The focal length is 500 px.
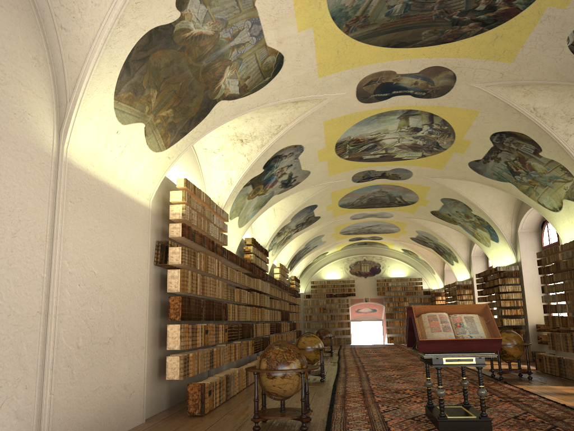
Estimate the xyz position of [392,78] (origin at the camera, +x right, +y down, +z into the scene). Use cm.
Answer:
(255, -356, 1204)

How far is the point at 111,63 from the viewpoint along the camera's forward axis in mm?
7049

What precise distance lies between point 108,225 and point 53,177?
4.98 feet

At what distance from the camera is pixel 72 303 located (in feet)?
22.7

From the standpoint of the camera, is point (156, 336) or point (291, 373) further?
point (156, 336)

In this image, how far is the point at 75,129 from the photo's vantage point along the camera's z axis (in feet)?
23.0

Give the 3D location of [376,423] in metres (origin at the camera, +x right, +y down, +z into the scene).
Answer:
(1.52, 3.36, 8.42)

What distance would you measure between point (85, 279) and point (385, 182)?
1584 centimetres

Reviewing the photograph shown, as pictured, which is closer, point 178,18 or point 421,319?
point 178,18

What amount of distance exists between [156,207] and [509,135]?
1001cm

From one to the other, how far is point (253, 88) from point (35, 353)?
668 centimetres

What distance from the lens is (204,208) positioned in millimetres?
11792

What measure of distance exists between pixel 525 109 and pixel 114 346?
11039 millimetres

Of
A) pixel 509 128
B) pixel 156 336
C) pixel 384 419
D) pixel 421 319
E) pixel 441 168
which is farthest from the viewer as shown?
pixel 441 168

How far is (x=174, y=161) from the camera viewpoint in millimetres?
10276

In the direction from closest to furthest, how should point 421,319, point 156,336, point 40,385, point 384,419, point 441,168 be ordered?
1. point 40,385
2. point 421,319
3. point 384,419
4. point 156,336
5. point 441,168

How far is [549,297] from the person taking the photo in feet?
51.1

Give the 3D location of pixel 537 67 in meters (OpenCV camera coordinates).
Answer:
(5.42, -3.41, 10.76)

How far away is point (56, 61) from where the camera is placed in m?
6.83

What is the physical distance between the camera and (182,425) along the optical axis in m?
8.78

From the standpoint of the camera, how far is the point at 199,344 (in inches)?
431

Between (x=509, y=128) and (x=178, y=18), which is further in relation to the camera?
(x=509, y=128)

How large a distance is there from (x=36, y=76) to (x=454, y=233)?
2520 centimetres
